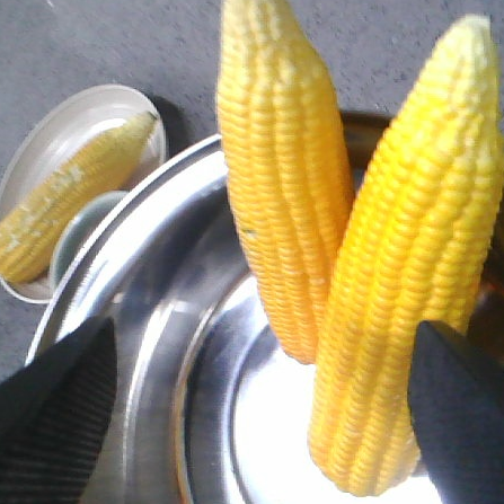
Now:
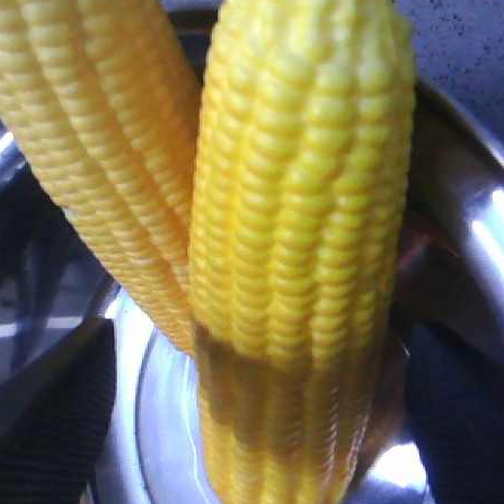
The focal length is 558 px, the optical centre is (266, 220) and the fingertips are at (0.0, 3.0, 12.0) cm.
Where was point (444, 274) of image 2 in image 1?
[501, 319]
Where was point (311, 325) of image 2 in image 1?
[423, 314]
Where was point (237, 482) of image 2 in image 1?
[342, 438]
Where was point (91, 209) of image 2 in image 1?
[270, 232]
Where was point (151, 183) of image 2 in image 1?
[315, 219]
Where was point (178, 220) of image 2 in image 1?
[323, 246]
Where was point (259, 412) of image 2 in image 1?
[374, 377]
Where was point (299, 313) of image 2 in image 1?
[418, 304]
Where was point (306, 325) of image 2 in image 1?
[420, 313]
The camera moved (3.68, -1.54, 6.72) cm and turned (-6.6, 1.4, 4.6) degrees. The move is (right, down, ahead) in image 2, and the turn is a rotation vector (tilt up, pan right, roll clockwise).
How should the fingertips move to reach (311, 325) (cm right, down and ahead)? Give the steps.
In image 1: (423, 314)
Lens distortion: small
With the camera's turn undone = (423, 314) rotated by (6.6, -1.4, -4.6) degrees = (411, 236)
Disparity in x = 411 - 311 = 100 px
Pixels from centre = 411 - 266 = 145 px
Depth = (focal length * move right - pixels from centre * move ahead) / disparity = (558 * 3.68 - 145 * 6.72) / 100 = (2053.44 - 974.4) / 100 = 1079.04 / 100 = 10.8 cm
Right of the camera = (x - centre x) * depth / focal length = (311 - 266) * 10.8 / 558 = 0.9 cm
Down from the camera = (y - centre y) * depth / focal length = (325 - 220) * 10.8 / 558 = 2.0 cm
Offset = (right, down, depth) - fingertips = (0.9, 2.0, 10.8) - (0.0, 3.0, 12.0) = (0.9, -1.0, -1.2) cm
Between the fingers? maybe
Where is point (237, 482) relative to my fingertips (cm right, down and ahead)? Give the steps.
In image 1: (342, 438)
Lens distortion: small
With the camera's turn undone = (342, 438) rotated by (6.6, -1.4, -4.6) degrees = (340, 360)
Disparity in y = 360 - 482 = -122 px
Pixels from centre = 360 - 220 = 140 px
Depth = (focal length * move down - pixels from centre * move ahead) / disparity = (558 * (-1.54) - 140 * 6.72) / (-122) = (-859.32 - 940.8) / (-122) = -1800.12 / (-122) = 14.8 cm
Right of the camera = (x - centre x) * depth / focal length = (237 - 266) * 14.8 / 558 = -0.8 cm
Down from the camera = (y - centre y) * depth / focal length = (482 - 220) * 14.8 / 558 = 6.9 cm
Offset = (right, down, depth) - fingertips = (-0.8, 6.9, 14.8) - (0.0, 3.0, 12.0) = (-0.8, 3.9, 2.8) cm
Between the fingers? no
